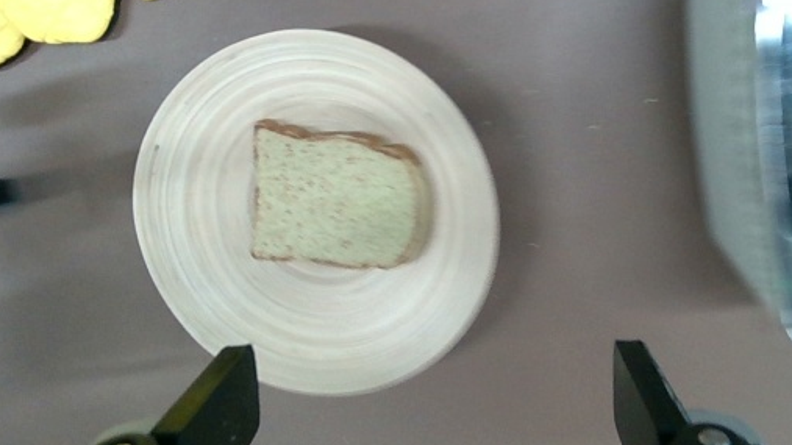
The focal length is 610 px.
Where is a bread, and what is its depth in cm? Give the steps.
Position in the image: (341, 200)
Opposite edges: (257, 188), (430, 204)
Size in the image = sqrt((430 - 257)^2 + (204 - 188)^2) = 174 px
Real size ≈ 14.6 cm
Depth = focal length * real size / size in the image = 610 * 14.6 / 174 = 51.2 cm
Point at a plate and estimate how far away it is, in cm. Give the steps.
Position in the image: (331, 330)
Opposite edges: (154, 120), (481, 303)
Size in the image = sqrt((481 - 154)^2 + (303 - 120)^2) = 375 px
Real size ≈ 30.2 cm
Depth = focal length * real size / size in the image = 610 * 30.2 / 375 = 49.1 cm
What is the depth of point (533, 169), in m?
0.49
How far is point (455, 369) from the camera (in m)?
0.53
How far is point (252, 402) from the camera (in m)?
0.14
